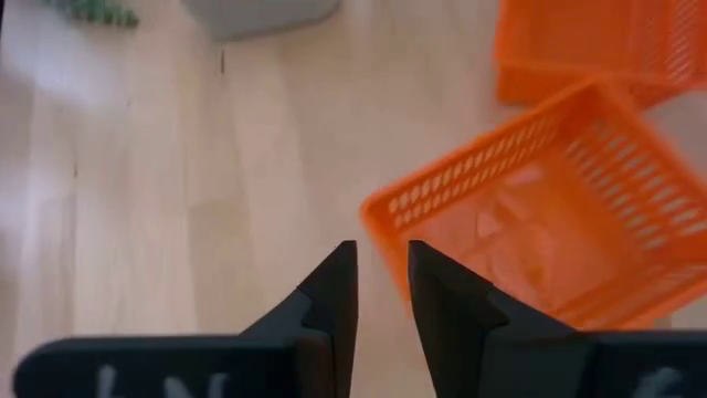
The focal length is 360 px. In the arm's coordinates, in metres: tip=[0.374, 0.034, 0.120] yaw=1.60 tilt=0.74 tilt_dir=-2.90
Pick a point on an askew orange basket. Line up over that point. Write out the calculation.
Askew orange basket: at (560, 205)
Spot straight below the gripper: (407, 300)
Offset right in the picture ≈ 0.103 m
Offset up in the picture ≈ 0.059 m
Picture right, in the arm's axes = (cos(yaw), sin(yaw)) = (cos(1.60), sin(1.60)) = (-0.029, 1.000)
Picture up, in the arm's axes = (-sin(yaw), cos(yaw)) = (-1.000, -0.029)
Move = offset right * picture right + offset up * picture up = 0.103 * (-0.029, 1.000) + 0.059 * (-1.000, -0.029) = (-0.062, 0.101) m
Goal = tip + move = (0.374, 0.034) + (-0.062, 0.101) = (0.312, 0.135) m
Distance to move = sqrt((-0.062)^2 + 0.101^2) = 0.119 m
Lined up before the move (within 0.02 m)? 0.119 >= 0.02, so no
